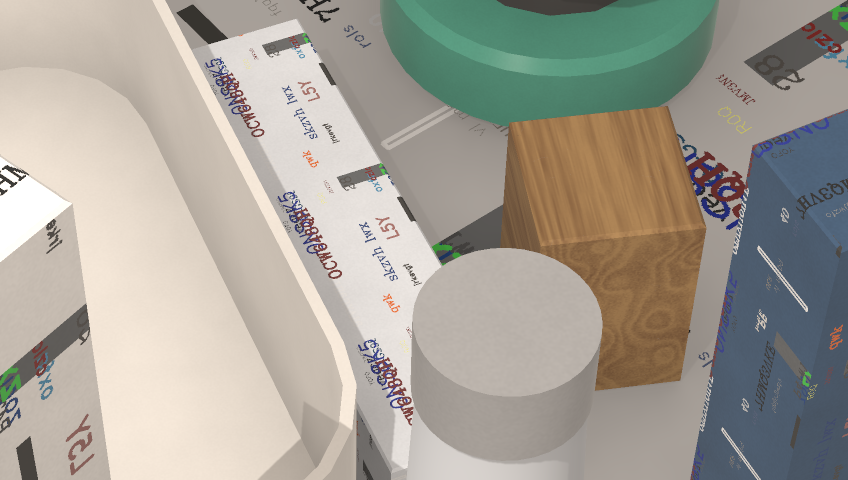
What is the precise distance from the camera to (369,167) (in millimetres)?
746

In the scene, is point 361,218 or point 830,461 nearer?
point 830,461

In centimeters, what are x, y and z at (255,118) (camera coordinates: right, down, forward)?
(-5.4, -3.9, 75.9)

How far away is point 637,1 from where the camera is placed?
0.80 meters

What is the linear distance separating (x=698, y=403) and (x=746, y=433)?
11.4 cm

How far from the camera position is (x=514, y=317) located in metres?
0.37

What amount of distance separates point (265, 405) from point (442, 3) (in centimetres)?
16.0

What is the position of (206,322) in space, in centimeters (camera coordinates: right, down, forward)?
(-6.9, 2.6, 75.0)

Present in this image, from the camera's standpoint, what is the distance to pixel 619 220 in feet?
2.25

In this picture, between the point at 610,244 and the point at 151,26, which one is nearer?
the point at 610,244

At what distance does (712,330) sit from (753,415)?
0.14 meters

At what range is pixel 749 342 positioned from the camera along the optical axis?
0.60 metres

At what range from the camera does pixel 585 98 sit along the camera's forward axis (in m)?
0.80

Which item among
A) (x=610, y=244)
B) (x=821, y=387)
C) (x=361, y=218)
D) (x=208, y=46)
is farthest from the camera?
(x=208, y=46)

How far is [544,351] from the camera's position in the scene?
368mm

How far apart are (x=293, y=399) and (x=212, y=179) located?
0.241 ft

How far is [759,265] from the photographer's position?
58.2cm
